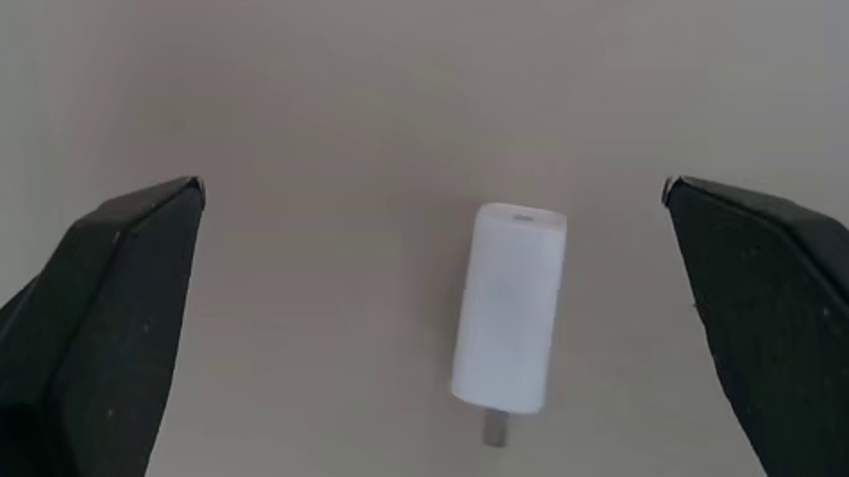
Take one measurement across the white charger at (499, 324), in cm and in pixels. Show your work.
Physical size ≈ 2.3 cm
Opposite edges: (460, 319), (552, 332)
Apparent size = √((552 - 460)² + (332 - 319)²) = 93 px
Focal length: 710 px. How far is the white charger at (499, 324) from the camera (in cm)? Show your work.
Distance from the camera = focal length × physical size / apparent size = 710 × 2.3 / 93 = 17.6 cm
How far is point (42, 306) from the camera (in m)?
0.07
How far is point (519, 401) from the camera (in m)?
0.17
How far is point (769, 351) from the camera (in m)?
0.08
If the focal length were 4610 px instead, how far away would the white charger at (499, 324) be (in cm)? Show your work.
Distance from the camera = focal length × physical size / apparent size = 4610 × 2.3 / 93 = 114.0 cm
